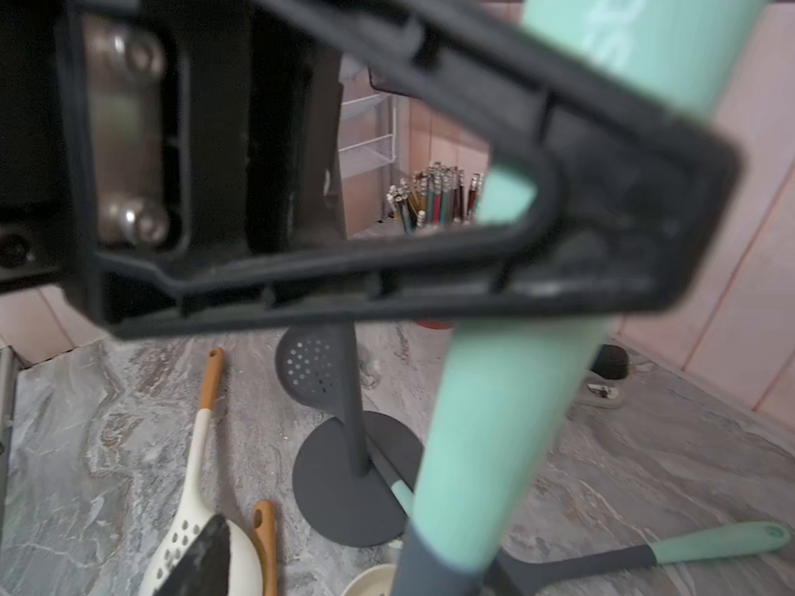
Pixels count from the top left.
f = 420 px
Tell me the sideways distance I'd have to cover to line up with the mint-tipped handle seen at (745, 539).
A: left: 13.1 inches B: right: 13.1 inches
B
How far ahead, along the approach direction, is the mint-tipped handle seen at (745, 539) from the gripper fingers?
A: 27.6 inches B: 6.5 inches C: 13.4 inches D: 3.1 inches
B
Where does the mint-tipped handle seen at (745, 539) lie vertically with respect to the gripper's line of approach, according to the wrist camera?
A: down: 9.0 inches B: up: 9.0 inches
A
